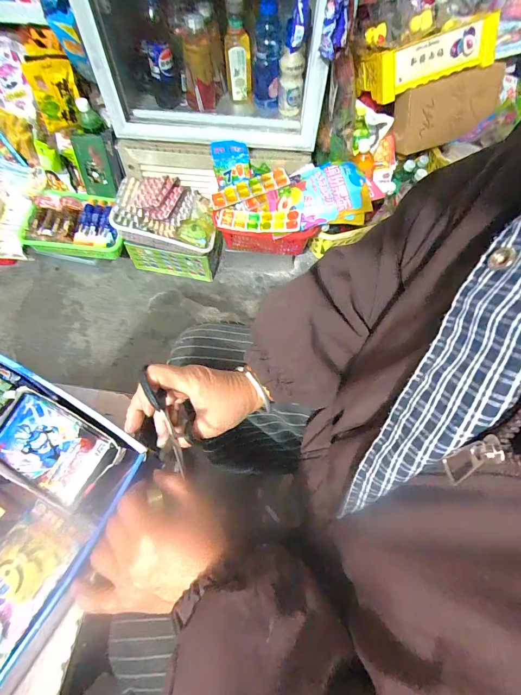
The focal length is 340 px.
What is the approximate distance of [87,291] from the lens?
3.211 feet

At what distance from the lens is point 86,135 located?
883 millimetres

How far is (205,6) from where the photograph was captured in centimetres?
72.0

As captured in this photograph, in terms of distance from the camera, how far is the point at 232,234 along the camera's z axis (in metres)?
0.868

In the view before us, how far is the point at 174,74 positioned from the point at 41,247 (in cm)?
54.8

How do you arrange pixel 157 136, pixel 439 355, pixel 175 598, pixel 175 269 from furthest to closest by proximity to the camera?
pixel 175 269, pixel 157 136, pixel 175 598, pixel 439 355

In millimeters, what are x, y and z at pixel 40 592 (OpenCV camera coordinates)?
(-194, 216, 298)

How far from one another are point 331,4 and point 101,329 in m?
0.858

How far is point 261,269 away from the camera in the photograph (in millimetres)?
1048

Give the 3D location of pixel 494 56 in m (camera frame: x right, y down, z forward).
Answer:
(0.571, -0.712, 0.825)

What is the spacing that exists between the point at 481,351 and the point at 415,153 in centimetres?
102.9

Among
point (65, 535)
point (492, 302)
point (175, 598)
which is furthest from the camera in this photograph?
point (65, 535)

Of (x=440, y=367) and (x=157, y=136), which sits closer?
(x=440, y=367)

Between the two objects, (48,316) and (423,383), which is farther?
(48,316)

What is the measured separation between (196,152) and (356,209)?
44.1 centimetres

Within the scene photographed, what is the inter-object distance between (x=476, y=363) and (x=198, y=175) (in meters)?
0.957

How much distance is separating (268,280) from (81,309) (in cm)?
54.7

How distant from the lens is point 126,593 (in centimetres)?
26.0

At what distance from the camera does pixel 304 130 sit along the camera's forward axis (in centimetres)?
83.9

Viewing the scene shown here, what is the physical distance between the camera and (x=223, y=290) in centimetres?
101.9

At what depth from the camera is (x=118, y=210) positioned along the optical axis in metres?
0.876

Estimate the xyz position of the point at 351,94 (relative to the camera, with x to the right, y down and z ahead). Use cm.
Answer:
(19.6, -54.2, 72.3)
